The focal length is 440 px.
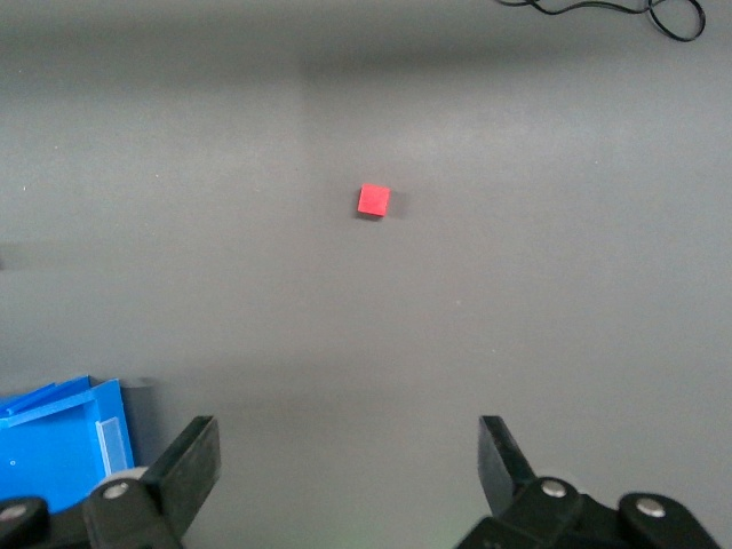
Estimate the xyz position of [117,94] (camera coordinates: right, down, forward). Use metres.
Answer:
(-0.346, -0.250, 0.602)

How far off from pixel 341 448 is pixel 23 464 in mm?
495

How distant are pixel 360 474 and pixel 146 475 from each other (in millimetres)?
600

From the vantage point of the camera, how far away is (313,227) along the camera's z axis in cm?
61.5

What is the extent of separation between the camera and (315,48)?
583 millimetres

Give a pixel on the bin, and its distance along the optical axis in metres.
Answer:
(57, 440), 0.671 metres

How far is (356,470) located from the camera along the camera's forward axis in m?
0.661

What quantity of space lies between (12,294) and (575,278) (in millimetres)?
815

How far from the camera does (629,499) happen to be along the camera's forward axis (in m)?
0.099

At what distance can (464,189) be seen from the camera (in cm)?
59.9

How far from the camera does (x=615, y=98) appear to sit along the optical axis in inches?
22.60

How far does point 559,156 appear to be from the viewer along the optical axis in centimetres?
58.7

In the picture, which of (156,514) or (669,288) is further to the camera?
(669,288)

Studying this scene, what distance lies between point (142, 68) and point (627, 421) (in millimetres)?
840

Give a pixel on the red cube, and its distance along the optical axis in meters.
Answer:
[374,201], 0.576 meters

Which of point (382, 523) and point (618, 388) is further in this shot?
point (382, 523)

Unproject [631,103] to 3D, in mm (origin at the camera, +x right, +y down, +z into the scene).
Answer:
(344, -226, 574)

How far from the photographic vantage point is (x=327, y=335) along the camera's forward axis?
635 mm
